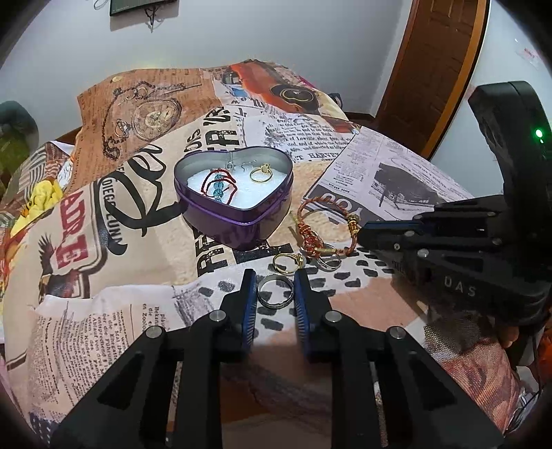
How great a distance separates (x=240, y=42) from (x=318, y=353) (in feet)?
4.965

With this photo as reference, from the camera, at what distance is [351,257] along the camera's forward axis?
14.4cm

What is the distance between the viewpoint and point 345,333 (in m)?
0.067

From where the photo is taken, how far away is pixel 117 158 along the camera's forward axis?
0.339m

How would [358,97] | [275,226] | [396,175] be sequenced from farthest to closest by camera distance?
1. [358,97]
2. [396,175]
3. [275,226]

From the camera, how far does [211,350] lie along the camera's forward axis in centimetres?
5.9

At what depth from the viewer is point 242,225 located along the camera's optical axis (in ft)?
0.421

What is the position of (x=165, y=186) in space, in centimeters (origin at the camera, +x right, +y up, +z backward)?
(-11.4, 3.7, -19.4)

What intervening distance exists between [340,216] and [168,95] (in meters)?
0.512

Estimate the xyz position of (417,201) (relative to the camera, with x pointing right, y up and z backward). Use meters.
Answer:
(0.163, 0.024, -0.204)

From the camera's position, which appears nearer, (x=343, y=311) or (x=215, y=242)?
(x=343, y=311)

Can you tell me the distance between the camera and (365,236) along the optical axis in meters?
0.152

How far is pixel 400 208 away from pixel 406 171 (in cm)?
9.4

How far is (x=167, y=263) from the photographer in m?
0.141

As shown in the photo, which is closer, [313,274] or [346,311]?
[346,311]

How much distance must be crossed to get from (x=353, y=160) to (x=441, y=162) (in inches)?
42.86

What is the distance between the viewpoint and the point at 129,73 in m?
0.386

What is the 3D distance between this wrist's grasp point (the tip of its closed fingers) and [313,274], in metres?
0.024

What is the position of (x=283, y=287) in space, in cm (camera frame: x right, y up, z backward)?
(0.4, -3.9, -12.2)

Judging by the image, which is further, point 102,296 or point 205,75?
point 205,75

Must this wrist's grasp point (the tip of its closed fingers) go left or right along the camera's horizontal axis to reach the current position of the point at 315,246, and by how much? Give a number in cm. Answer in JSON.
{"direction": "right", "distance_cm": 2.8}

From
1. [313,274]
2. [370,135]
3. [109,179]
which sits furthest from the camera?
[370,135]

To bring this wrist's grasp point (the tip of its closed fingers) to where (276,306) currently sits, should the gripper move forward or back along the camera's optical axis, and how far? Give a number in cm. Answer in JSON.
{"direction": "back", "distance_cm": 1.8}

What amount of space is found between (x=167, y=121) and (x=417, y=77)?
201.5 centimetres

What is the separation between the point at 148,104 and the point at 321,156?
17.59 inches

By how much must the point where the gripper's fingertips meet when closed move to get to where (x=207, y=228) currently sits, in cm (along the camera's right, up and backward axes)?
(-4.8, 3.1, -1.2)

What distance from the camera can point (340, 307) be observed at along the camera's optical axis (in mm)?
112
